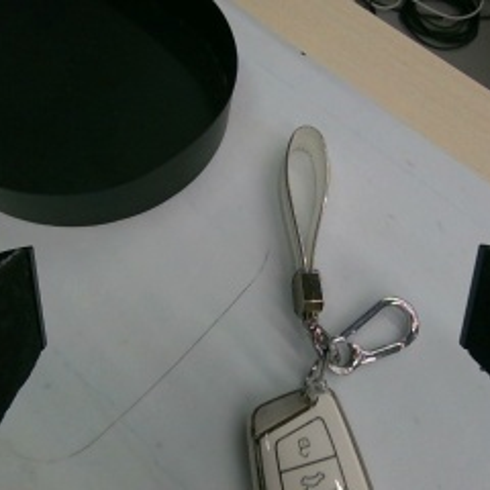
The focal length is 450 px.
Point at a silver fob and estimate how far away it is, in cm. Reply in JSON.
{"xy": [305, 456], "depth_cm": 15.4}
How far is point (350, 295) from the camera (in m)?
0.196
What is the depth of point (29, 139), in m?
0.221
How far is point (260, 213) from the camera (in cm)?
21.1
